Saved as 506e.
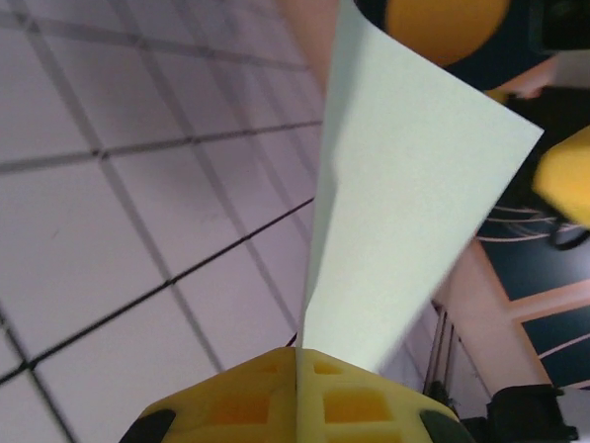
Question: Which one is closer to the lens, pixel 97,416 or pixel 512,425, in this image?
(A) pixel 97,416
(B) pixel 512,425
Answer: (A) pixel 97,416

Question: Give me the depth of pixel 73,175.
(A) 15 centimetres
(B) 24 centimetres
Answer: (B) 24 centimetres

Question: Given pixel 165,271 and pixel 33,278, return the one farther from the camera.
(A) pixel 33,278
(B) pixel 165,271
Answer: (B) pixel 165,271

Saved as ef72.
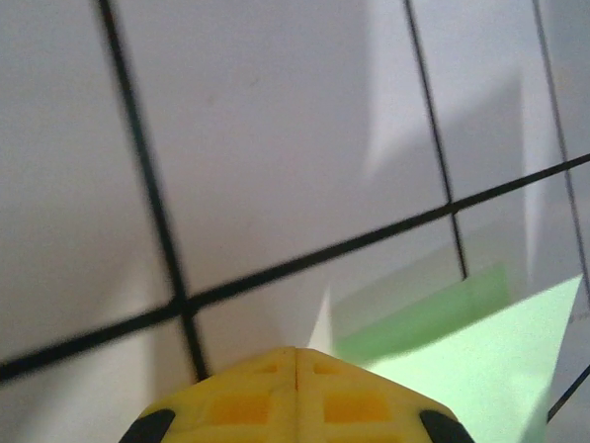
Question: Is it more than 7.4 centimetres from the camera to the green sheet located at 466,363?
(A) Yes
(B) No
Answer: (A) Yes

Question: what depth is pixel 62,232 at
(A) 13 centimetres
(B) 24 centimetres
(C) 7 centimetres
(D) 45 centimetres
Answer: (C) 7 centimetres

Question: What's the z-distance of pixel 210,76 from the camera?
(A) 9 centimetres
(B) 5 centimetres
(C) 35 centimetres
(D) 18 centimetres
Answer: (A) 9 centimetres

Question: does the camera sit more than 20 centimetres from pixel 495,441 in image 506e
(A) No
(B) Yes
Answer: (B) Yes

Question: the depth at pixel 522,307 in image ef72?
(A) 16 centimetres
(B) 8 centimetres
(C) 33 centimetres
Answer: (A) 16 centimetres

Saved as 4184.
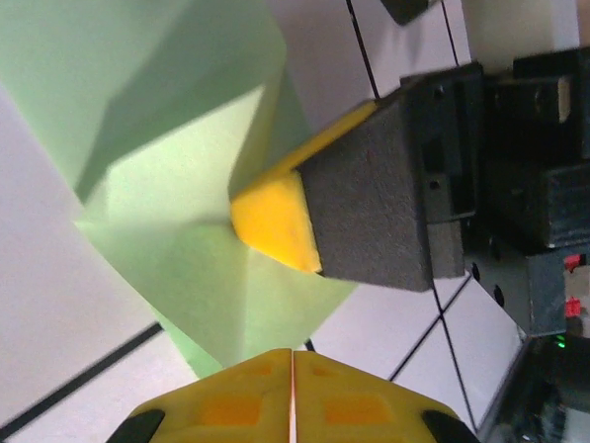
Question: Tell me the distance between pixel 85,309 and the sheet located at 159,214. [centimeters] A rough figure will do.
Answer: 4 centimetres

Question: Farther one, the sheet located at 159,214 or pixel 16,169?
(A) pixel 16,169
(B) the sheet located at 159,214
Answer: (B) the sheet located at 159,214

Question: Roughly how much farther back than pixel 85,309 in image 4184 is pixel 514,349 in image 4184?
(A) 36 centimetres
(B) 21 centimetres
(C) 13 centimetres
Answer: (B) 21 centimetres

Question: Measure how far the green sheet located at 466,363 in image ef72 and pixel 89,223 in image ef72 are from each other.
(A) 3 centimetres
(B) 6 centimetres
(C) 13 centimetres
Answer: (C) 13 centimetres

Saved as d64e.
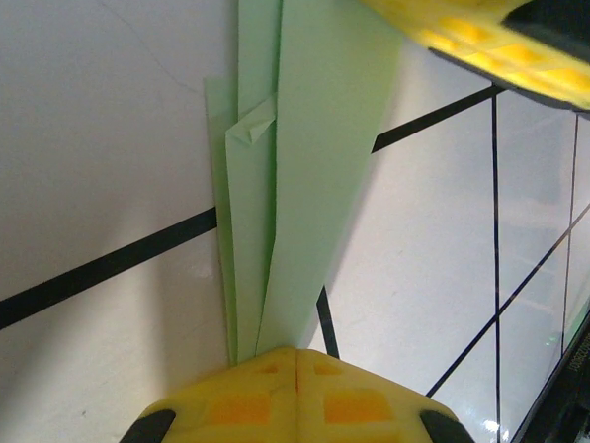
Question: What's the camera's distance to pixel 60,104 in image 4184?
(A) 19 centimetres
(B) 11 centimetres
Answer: (B) 11 centimetres

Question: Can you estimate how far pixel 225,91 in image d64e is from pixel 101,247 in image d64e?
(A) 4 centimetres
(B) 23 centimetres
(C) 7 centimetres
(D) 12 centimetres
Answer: (A) 4 centimetres

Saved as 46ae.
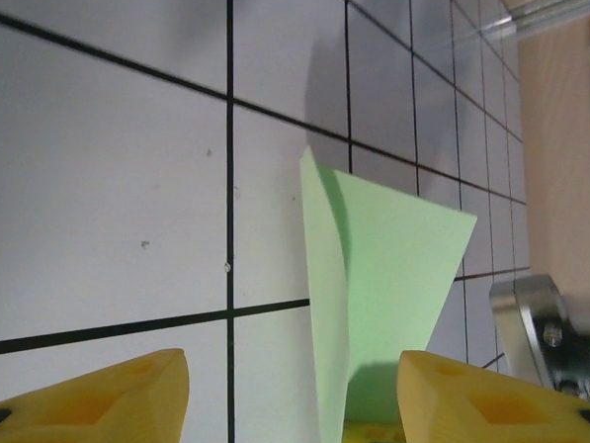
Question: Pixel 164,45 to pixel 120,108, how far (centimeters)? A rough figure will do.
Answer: 4 centimetres

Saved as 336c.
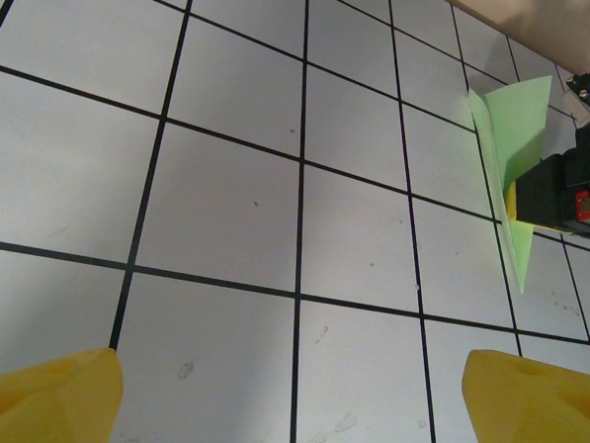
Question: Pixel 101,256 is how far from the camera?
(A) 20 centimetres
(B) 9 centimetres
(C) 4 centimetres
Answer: (A) 20 centimetres

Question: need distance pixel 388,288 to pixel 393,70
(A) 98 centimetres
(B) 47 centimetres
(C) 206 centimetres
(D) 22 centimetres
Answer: (D) 22 centimetres

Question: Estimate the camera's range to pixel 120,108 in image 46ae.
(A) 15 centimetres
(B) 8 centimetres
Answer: (A) 15 centimetres

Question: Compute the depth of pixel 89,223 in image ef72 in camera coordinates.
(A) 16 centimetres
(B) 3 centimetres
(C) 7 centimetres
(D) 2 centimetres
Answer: (C) 7 centimetres

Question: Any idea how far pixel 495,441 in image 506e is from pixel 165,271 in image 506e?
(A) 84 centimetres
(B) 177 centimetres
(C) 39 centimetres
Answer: (C) 39 centimetres

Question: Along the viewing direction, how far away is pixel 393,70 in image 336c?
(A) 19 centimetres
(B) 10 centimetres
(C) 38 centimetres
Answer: (C) 38 centimetres

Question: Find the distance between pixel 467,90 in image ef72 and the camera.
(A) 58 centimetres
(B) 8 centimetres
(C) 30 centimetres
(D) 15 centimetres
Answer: (D) 15 centimetres

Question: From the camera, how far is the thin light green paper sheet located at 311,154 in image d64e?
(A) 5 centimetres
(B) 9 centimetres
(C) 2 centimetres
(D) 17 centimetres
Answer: (B) 9 centimetres

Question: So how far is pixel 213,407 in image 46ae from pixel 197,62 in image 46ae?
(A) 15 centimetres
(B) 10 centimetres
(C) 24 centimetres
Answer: (A) 15 centimetres

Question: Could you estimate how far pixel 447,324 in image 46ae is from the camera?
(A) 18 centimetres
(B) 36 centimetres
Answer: (B) 36 centimetres

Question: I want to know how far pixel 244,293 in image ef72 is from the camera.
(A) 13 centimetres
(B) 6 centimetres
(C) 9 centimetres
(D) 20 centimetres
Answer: (C) 9 centimetres

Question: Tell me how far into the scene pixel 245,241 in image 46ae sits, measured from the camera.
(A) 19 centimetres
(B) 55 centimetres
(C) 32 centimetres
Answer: (A) 19 centimetres

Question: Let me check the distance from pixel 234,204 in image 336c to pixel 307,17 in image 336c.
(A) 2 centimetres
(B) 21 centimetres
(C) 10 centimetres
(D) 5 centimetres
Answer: (B) 21 centimetres

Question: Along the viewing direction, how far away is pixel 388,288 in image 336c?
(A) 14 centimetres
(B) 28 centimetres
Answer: (B) 28 centimetres

